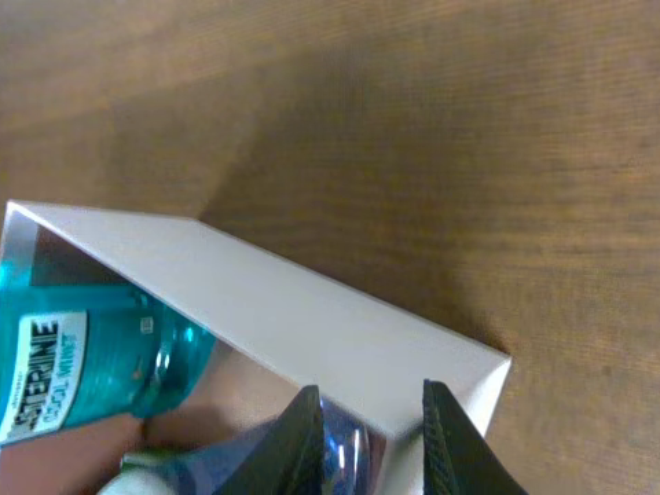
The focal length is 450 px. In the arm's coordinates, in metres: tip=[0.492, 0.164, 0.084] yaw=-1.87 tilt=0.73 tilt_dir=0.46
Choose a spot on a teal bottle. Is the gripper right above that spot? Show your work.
Teal bottle: at (51, 358)
Going straight down, the gripper lands at: (373, 403)
Gap right in the picture ≈ -0.141 m
Gap up in the picture ≈ -0.004 m
Picture right, in the arm's axes = (cos(yaw), sin(yaw)) = (cos(-1.87), sin(-1.87)) = (-0.295, -0.956)
Picture up, in the arm's axes = (-sin(yaw), cos(yaw)) = (0.956, -0.295)
Move = gap right × picture right + gap up × picture up = -0.141 × (-0.295, -0.956) + (-0.004) × (0.956, -0.295) = (0.038, 0.136) m
Target = tip + move = (0.492, 0.164) + (0.038, 0.136) = (0.530, 0.300) m
Length of the move = √(0.038² + 0.136²) = 0.141 m
Lined up (within 0.02 m)? 0.141 ≥ 0.02, so no
